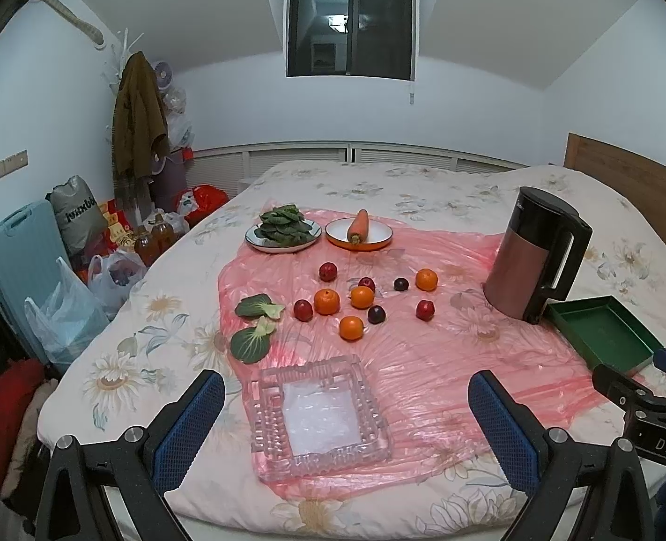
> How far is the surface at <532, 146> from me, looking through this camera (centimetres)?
185.8 cm.
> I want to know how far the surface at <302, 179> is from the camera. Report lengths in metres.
1.242 m.
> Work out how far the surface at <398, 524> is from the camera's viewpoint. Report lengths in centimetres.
18.7 cm.
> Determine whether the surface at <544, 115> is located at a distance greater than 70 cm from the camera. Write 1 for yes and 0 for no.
1
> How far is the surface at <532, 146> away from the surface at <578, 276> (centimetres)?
195.1 cm.
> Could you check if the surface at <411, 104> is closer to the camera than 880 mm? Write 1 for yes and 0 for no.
0
